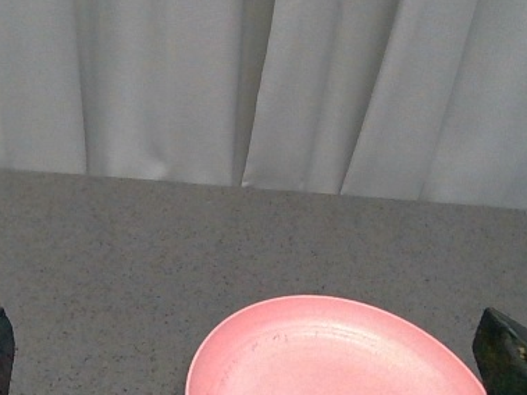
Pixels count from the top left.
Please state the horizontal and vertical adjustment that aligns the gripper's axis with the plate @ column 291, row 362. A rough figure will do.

The gripper should go 8 centimetres right and 26 centimetres down.

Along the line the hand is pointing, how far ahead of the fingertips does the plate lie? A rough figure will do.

26 centimetres or so.

